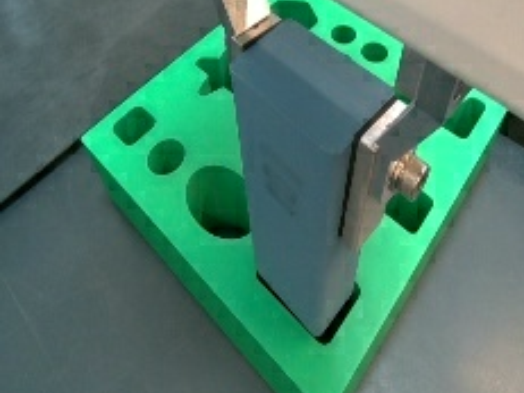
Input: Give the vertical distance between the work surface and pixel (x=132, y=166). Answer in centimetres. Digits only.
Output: 5.0
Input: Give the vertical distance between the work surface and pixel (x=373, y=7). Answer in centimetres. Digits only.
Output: 18.4
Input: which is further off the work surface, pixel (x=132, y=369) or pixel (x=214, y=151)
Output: pixel (x=214, y=151)
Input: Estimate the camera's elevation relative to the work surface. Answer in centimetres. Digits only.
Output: 22.2
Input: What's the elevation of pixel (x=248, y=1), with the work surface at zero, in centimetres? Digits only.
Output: 15.7
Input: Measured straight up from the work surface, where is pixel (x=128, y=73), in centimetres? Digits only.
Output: 1.6
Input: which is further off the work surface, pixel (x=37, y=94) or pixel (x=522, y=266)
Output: pixel (x=37, y=94)
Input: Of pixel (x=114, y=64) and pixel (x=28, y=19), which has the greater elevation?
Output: pixel (x=28, y=19)
